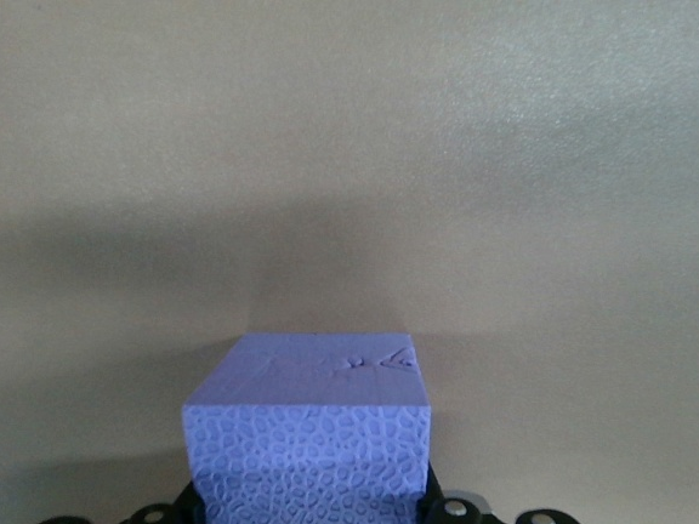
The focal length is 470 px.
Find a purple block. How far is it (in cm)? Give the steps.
Location: (307, 427)
Edges: (189, 457), (427, 457)
Size in the image = 427 - 189 = 238 px
True size: about 6.2 cm
Depth = focal length * true size / size in the image = 470 * 6.2 / 238 = 12.2 cm
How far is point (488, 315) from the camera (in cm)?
16.2
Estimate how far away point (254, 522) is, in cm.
12.6
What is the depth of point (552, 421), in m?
0.171
